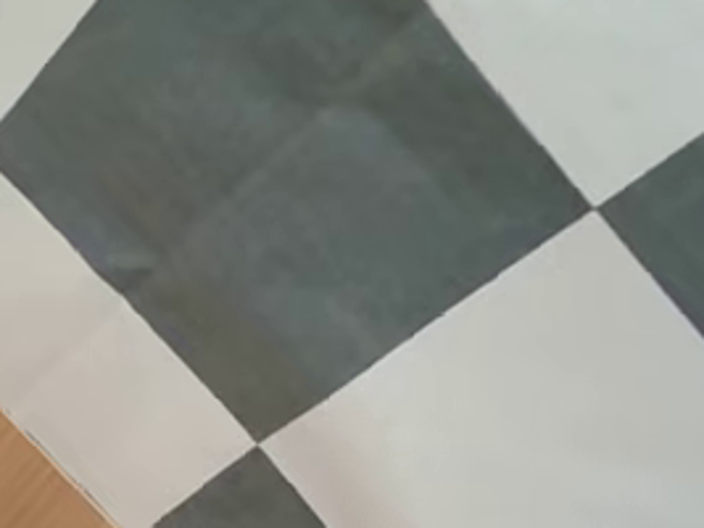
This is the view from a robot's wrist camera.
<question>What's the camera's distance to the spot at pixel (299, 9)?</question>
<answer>32.7 centimeters</answer>
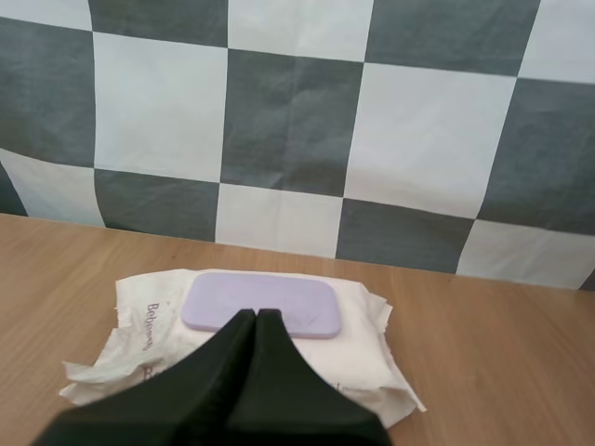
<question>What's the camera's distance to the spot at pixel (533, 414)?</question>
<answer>28.5 centimeters</answer>
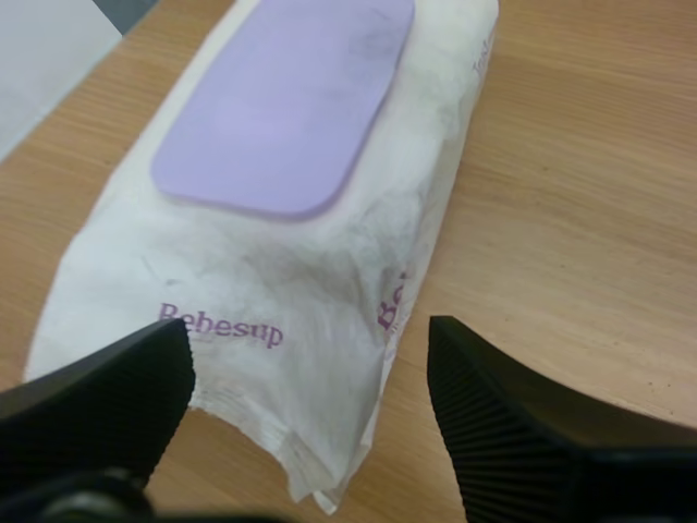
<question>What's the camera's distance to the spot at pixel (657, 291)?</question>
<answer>18.0 centimeters</answer>
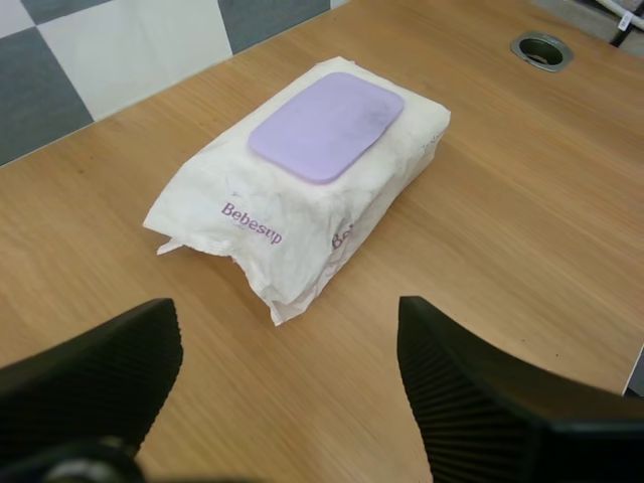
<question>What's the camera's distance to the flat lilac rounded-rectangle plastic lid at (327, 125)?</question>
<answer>25.9 centimeters</answer>
